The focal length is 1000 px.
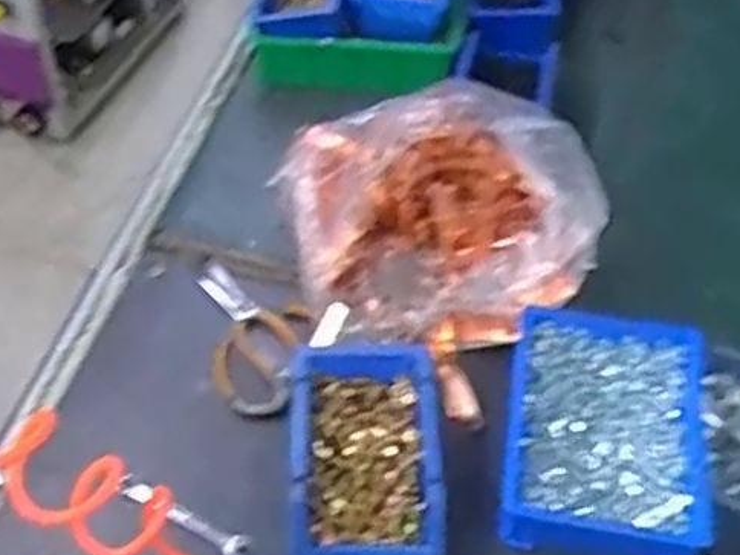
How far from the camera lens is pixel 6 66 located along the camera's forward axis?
1021mm

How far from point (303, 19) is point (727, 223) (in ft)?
1.59

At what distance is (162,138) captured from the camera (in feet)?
3.70

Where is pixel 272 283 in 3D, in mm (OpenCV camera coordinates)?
(-98, 6, 1004)

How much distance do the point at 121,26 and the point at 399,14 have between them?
34.9 centimetres

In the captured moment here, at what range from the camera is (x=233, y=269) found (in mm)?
995

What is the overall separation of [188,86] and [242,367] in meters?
0.43

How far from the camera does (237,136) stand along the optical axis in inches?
43.67

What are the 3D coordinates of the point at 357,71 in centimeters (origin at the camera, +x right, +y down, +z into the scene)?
(-1.4, -22.7, 109.4)

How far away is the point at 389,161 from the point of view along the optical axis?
3.104ft

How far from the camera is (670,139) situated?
1.09 m

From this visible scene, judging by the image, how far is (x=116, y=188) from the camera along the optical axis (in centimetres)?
107.6

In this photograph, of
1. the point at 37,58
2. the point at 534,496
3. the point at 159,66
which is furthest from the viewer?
the point at 159,66

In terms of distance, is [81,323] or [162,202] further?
[162,202]

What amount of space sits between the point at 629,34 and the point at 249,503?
27.08 inches

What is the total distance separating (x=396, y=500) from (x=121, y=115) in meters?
0.60

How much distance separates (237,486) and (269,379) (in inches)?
3.75

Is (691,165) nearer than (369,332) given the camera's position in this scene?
No

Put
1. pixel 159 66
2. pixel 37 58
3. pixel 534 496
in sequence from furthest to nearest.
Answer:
pixel 159 66
pixel 37 58
pixel 534 496

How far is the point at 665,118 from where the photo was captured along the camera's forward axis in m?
1.10

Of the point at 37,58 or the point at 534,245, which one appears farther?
the point at 37,58

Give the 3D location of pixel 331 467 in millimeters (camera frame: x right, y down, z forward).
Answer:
(-32, 148, 802)

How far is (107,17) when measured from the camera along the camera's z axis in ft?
3.79
